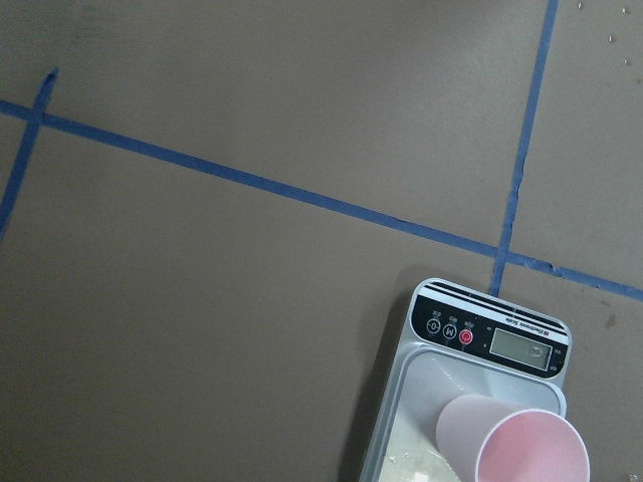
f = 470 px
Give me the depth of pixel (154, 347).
approximately 36.8 cm
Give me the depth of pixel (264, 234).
approximately 38.6 cm
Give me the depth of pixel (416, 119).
approximately 41.1 cm
